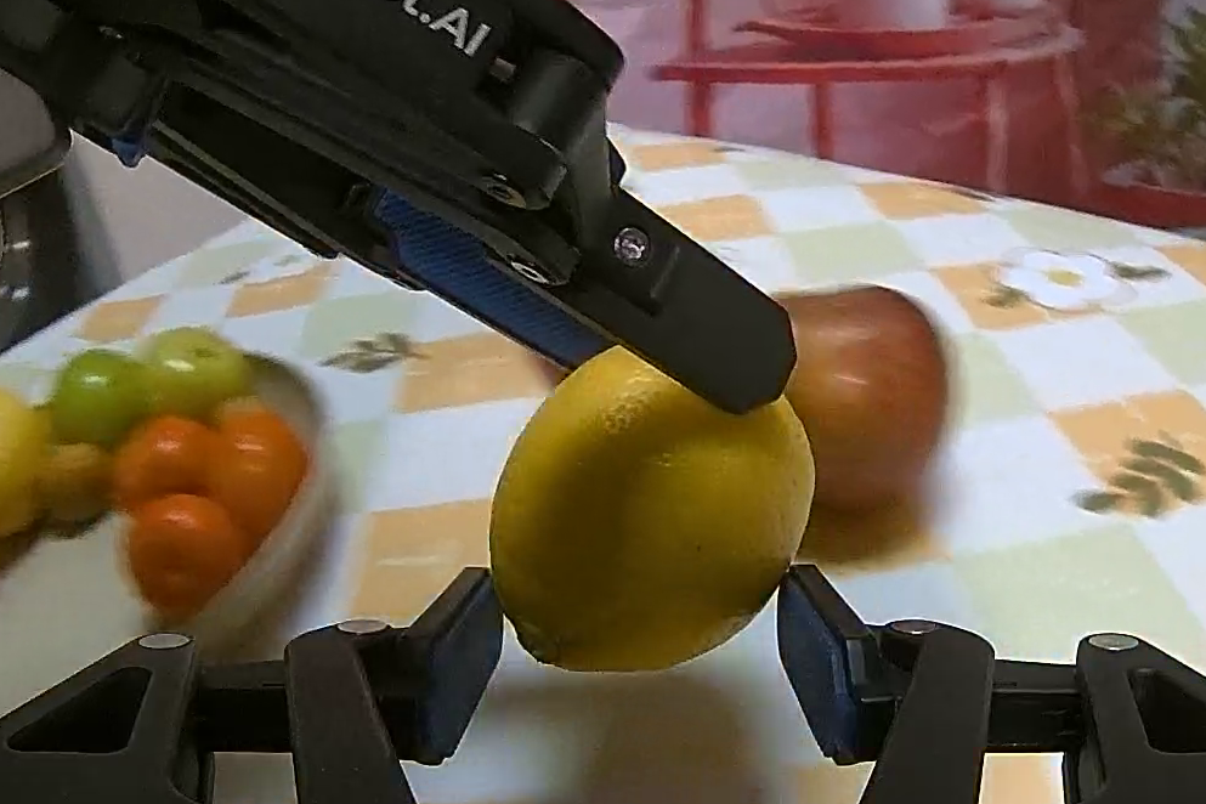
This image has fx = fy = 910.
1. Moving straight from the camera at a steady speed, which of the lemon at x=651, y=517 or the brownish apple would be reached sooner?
the lemon
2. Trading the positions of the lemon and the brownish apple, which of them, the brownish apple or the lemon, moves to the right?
the lemon
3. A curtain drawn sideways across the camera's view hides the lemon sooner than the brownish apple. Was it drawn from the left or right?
left
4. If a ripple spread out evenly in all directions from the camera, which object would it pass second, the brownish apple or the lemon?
the brownish apple
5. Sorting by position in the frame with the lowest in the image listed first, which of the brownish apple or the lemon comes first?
the lemon
